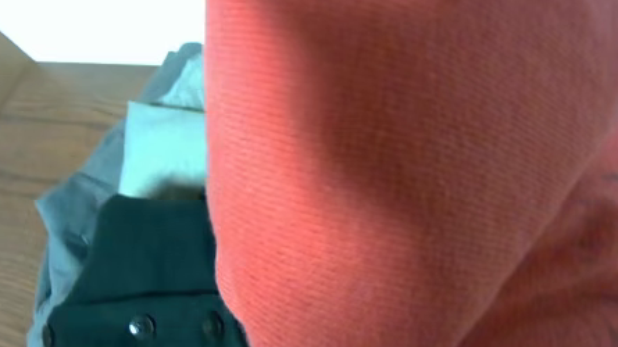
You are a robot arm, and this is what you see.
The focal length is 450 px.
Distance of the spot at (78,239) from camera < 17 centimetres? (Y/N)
N

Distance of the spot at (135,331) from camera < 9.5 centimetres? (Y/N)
N

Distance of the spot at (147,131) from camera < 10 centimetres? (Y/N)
N

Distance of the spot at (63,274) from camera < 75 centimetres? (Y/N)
Y

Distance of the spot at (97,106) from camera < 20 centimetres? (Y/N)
N

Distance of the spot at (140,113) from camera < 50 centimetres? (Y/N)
Y

